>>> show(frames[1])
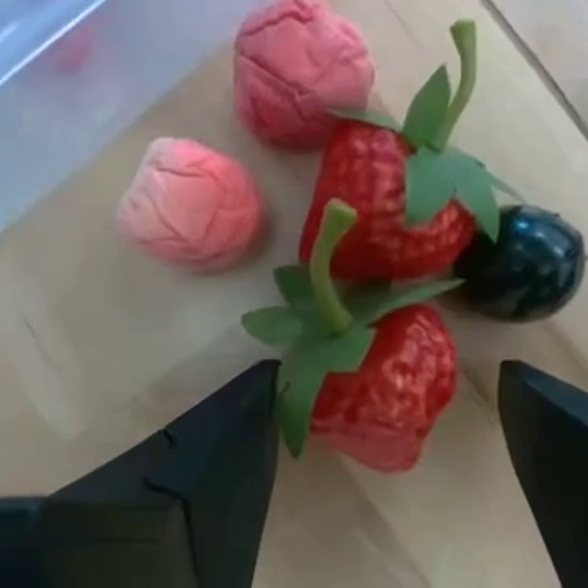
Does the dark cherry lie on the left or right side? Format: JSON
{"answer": "right"}

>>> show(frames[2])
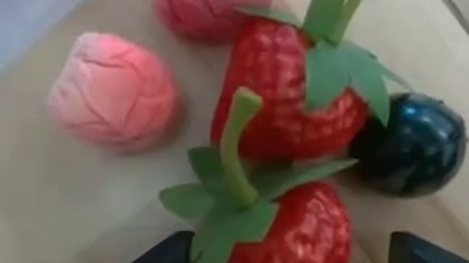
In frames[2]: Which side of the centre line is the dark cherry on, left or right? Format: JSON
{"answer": "right"}

